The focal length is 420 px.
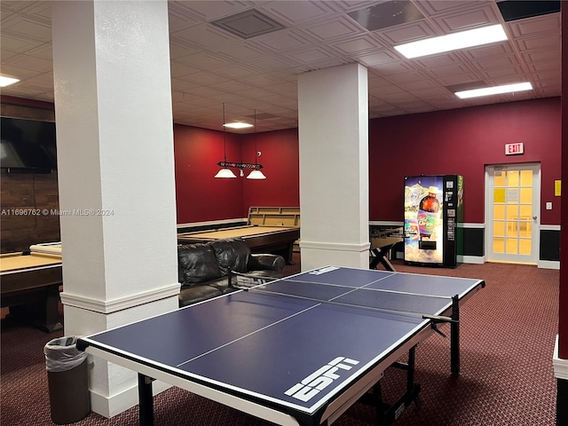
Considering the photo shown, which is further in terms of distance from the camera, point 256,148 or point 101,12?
point 256,148

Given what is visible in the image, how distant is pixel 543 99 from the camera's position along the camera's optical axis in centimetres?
749

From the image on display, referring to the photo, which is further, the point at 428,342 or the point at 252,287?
the point at 428,342

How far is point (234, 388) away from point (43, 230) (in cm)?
648

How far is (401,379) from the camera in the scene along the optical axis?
3383 mm

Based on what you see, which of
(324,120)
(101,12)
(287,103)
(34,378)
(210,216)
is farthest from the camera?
(210,216)

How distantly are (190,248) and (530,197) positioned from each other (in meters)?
6.53

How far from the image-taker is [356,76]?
16.8 feet

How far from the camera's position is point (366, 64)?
205 inches

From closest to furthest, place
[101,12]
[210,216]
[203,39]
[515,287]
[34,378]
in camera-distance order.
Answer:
[101,12]
[34,378]
[203,39]
[515,287]
[210,216]

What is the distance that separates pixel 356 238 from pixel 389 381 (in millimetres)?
2108

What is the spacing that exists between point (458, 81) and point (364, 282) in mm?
4297

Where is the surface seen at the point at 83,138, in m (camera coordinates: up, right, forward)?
(0.49, -1.33, 2.76)

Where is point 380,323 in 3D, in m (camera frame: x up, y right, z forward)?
(-0.59, 0.51, 2.20)

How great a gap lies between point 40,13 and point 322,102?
10.4ft

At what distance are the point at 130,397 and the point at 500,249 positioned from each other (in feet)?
25.5

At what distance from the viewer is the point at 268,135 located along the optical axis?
1081 centimetres

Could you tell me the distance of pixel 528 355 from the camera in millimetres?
3797

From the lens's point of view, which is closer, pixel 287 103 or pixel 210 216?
pixel 287 103

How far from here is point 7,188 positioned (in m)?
6.45

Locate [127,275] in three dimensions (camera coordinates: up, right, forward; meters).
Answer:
(-0.43, -1.09, 2.88)

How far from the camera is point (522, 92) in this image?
23.1ft

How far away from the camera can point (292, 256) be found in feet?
30.0
